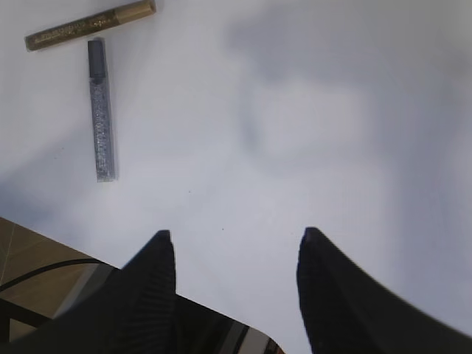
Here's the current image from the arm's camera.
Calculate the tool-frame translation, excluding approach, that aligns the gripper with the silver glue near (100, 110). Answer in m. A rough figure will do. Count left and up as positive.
(0.12, -0.02)
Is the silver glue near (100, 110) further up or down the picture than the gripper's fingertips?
up
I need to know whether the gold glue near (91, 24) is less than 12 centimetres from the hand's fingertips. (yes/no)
no
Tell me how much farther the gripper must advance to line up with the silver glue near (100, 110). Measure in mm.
233
